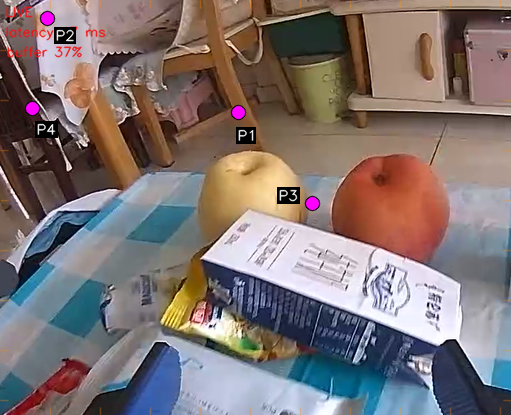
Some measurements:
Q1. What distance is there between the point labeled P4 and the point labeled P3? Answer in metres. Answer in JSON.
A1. {"value_m": 1.24}

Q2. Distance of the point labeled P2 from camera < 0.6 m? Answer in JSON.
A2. {"value": false}

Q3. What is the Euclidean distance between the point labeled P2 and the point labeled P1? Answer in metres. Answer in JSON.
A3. {"value_m": 0.71}

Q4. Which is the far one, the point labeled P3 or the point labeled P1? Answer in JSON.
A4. {"value": "point labeled P1"}

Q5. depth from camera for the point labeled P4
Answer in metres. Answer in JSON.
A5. {"value_m": 1.27}

